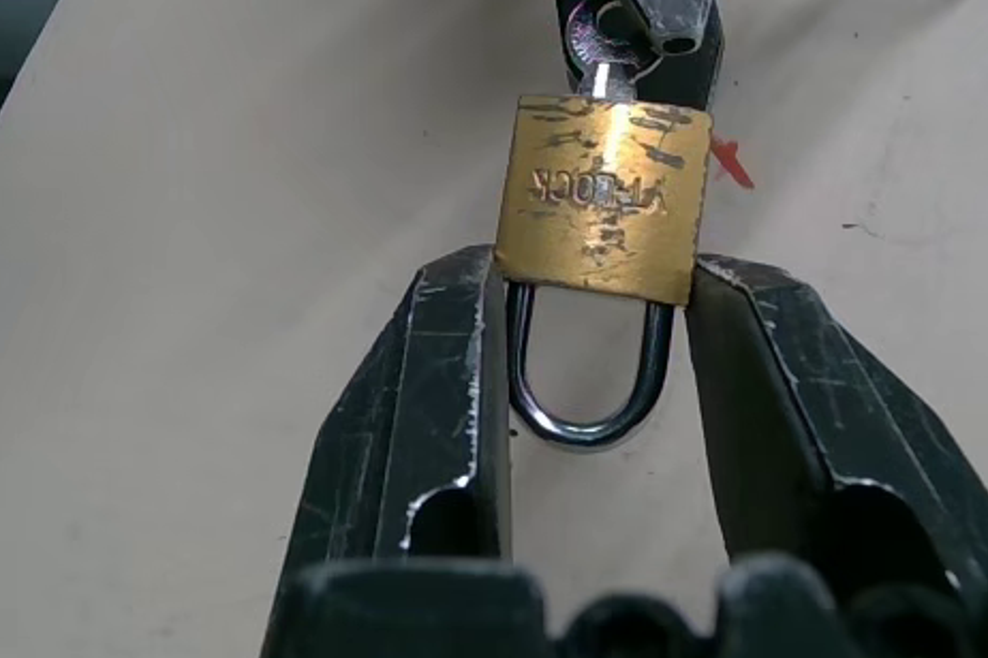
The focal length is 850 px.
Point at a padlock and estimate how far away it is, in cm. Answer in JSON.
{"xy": [604, 197], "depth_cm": 10.3}
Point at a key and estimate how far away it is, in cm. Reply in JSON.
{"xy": [608, 73], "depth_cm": 11.7}
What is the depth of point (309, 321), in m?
0.189
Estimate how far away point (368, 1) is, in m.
0.225
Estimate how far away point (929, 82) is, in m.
0.222
